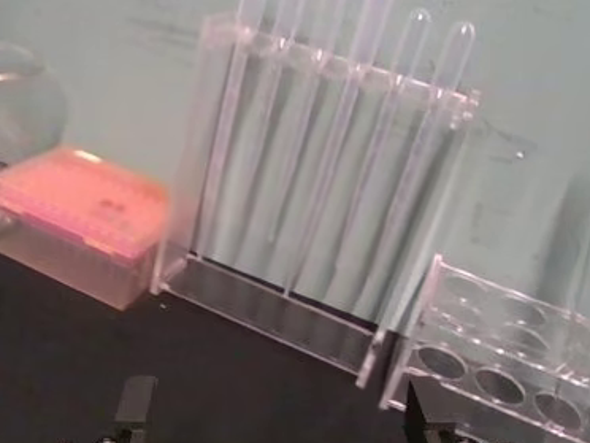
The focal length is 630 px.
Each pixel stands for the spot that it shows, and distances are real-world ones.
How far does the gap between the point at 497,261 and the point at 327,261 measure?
0.112 m

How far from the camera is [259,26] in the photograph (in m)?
0.388

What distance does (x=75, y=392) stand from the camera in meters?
0.330

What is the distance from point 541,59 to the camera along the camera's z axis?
36.1 cm

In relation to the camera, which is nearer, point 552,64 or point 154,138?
point 552,64

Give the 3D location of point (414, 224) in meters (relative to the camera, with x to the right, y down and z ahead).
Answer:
(0.077, 0.002, 0.411)

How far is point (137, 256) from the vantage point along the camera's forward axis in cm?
38.1

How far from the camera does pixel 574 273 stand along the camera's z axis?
404mm

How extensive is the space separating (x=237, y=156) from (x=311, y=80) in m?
0.076

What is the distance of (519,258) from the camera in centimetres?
41.0

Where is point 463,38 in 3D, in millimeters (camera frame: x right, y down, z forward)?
(97, -105, 362)

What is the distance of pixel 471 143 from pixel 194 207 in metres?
0.188

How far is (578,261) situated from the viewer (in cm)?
40.1

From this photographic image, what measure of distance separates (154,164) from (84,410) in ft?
0.649

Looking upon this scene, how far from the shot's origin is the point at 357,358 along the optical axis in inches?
16.40

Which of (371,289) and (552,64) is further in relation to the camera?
(371,289)

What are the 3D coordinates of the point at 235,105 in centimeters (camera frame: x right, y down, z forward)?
(-3.9, -7.7, 40.8)

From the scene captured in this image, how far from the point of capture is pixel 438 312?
373 millimetres

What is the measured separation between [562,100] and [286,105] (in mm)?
165

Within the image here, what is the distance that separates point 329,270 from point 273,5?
18.5cm
